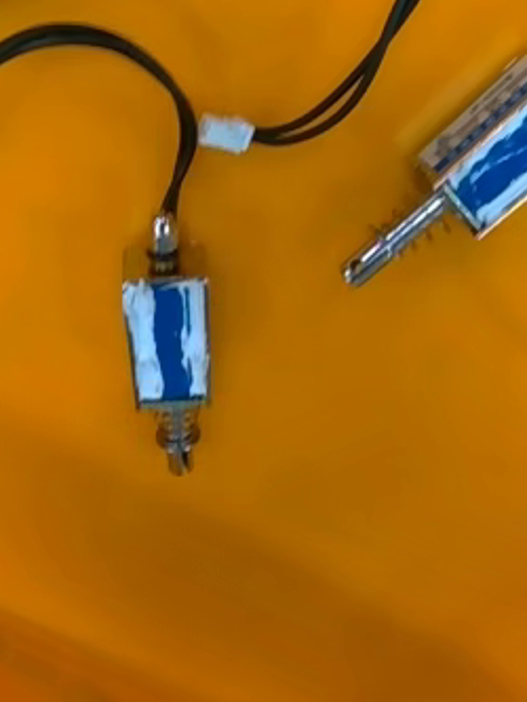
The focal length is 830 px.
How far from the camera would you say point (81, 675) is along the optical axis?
20.9 cm

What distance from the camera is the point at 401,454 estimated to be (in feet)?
0.635

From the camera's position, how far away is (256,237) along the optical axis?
16.2 cm

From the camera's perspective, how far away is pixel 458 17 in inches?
5.75

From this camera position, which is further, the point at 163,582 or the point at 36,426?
the point at 163,582

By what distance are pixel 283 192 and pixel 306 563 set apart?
0.097 metres

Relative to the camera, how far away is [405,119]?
0.154 meters

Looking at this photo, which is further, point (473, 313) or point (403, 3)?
point (473, 313)

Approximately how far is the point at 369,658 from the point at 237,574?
0.051 meters

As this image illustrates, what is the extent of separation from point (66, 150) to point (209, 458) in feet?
0.250

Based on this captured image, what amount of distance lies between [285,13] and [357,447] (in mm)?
96

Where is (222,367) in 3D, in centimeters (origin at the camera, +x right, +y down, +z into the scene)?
(-0.9, 0.4, 17.6)

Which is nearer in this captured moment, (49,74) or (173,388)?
(49,74)

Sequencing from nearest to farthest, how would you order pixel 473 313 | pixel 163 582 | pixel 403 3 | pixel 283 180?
pixel 403 3 < pixel 283 180 < pixel 473 313 < pixel 163 582

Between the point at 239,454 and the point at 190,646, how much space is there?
0.209 ft

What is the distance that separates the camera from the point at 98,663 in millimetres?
214

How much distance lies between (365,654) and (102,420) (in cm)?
10.4

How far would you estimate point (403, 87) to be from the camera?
0.495ft

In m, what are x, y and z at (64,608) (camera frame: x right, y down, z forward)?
(-0.050, 0.065, 0.205)

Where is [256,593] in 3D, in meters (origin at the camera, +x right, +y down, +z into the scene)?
(-0.002, 0.062, 0.211)

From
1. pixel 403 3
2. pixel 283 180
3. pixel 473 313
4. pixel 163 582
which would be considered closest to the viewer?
pixel 403 3

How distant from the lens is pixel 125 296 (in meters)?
0.148

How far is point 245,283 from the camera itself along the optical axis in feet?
0.546
